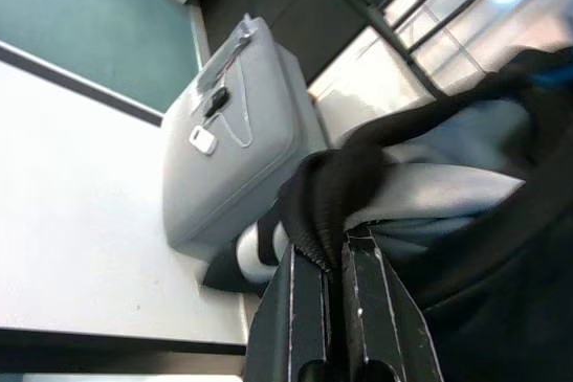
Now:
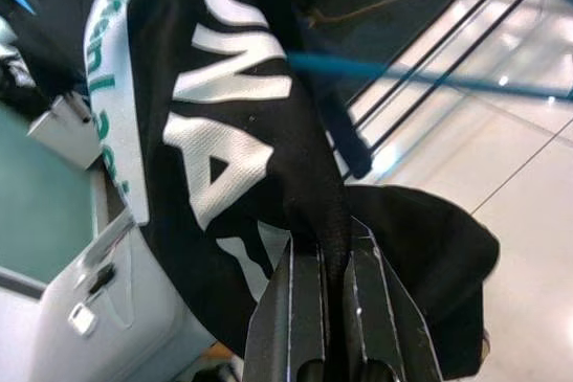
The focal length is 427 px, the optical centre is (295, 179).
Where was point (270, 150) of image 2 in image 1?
moved
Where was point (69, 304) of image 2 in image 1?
[188, 127]
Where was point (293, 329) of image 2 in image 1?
on the gripper
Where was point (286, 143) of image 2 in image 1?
moved
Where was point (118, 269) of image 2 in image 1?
[232, 92]
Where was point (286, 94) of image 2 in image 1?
moved
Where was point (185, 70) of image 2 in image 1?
moved
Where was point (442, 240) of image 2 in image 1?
on the gripper
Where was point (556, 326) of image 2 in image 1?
out of view
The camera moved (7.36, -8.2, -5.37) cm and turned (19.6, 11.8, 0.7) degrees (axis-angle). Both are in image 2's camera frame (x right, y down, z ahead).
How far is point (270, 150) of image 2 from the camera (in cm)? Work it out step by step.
Same point in image 1: it moved, so can't triangulate
Depth by eye ≈ 11.0 cm
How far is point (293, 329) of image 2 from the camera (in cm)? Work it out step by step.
Same point in image 1: it moves with the camera, so can't triangulate
Depth by eye ≈ 6.8 cm
